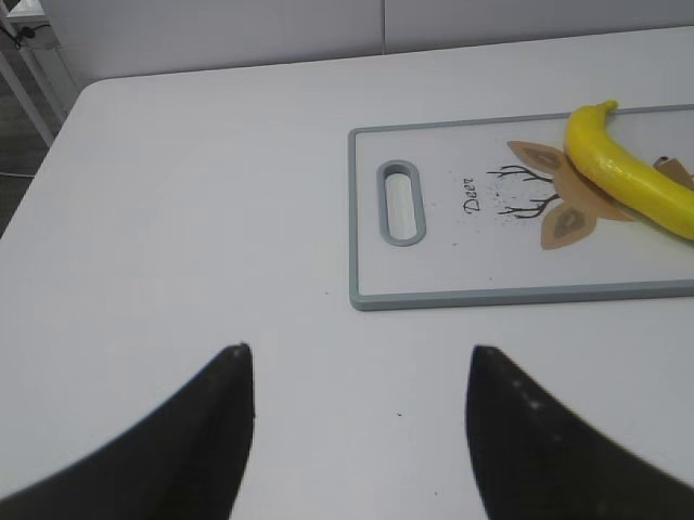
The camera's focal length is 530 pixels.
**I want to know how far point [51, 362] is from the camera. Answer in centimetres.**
Its depth is about 40.8 centimetres.

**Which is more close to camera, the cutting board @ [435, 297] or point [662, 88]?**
It's the cutting board @ [435, 297].

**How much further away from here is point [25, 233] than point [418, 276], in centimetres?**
7.6 centimetres behind.

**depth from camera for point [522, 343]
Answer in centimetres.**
38.8 centimetres.

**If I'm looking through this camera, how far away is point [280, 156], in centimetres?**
55.3 centimetres or so.

